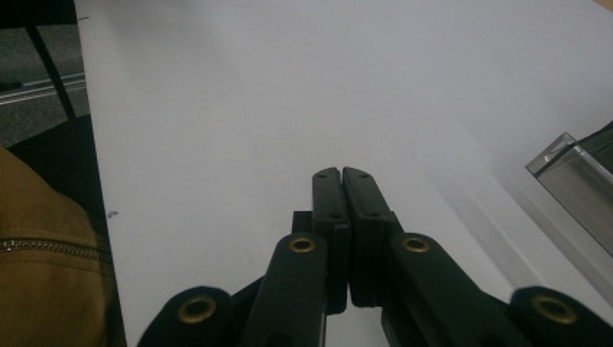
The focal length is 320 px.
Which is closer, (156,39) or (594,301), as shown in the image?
(594,301)

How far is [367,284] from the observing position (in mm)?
78

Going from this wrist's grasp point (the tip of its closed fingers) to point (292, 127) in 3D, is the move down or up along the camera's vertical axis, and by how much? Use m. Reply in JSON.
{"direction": "up", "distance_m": 0.038}

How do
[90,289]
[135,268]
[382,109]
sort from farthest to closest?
[382,109] > [90,289] > [135,268]

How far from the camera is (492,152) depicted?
0.709 feet

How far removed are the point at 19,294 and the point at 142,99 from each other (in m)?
0.133

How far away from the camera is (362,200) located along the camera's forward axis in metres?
0.083

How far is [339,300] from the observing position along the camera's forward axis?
0.251 feet

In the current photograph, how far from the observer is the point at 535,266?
0.174 metres

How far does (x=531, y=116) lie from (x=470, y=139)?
62 mm

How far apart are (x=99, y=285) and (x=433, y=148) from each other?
0.231 meters

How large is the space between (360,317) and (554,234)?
0.424ft

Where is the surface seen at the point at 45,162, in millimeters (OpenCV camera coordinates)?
(-240, -10, 288)

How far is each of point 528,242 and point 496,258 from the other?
0.024m

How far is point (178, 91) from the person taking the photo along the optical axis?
0.227 meters

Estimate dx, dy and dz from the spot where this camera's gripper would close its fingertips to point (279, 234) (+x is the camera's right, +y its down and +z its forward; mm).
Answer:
(-23, 27, 61)

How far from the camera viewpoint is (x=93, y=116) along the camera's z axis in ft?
0.685

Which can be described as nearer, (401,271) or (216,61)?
(401,271)

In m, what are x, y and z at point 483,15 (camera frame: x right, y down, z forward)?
(0.179, -0.160, 0.315)

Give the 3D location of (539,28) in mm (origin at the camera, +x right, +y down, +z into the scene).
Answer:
(231, -143, 308)

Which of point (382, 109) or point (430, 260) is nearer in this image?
point (430, 260)

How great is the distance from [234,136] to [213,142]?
0.048ft

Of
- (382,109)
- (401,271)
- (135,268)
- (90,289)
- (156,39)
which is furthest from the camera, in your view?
(156,39)

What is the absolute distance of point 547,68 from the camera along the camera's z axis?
0.272 meters

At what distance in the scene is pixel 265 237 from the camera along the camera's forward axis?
17.2 centimetres

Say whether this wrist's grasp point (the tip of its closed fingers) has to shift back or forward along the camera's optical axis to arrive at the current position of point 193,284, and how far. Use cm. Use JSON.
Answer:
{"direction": "forward", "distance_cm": 4.4}

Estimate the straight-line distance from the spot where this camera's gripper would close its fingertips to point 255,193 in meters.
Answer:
0.085
